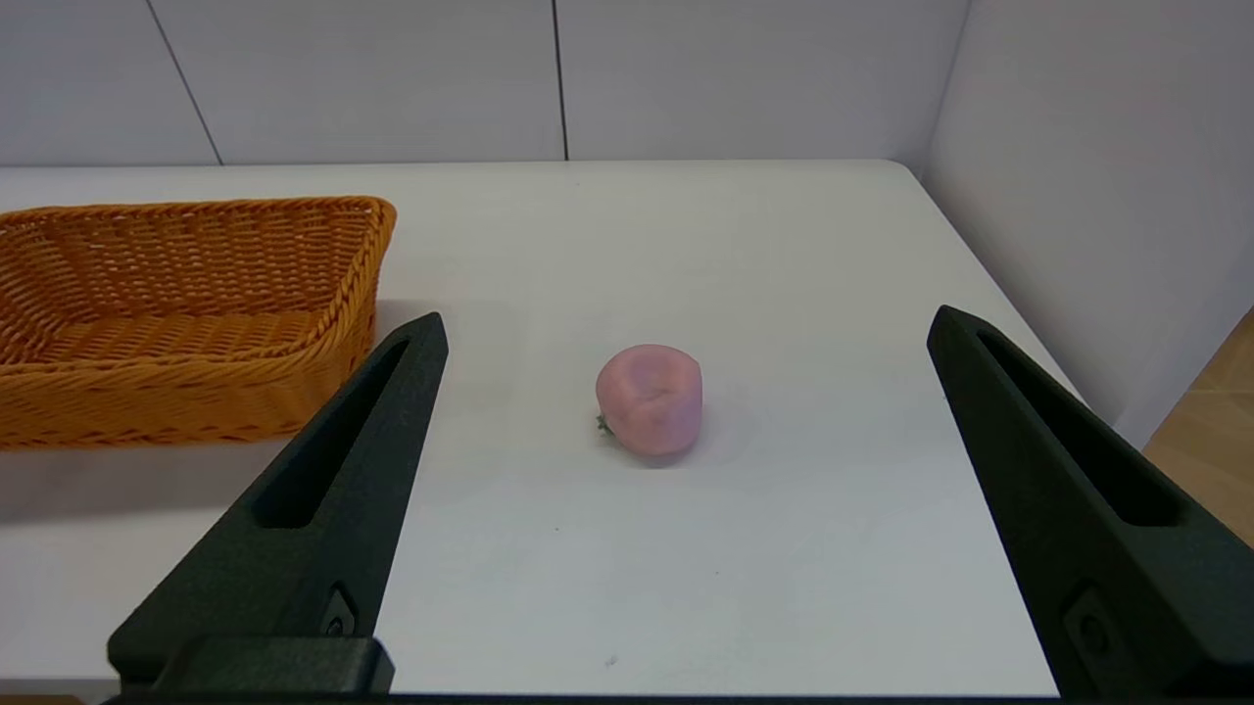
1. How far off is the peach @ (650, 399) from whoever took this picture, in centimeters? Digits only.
34.4
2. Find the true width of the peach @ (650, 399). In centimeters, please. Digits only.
5.7
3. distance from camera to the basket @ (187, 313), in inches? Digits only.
18.9
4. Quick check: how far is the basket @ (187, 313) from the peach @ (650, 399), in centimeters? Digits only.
37.9
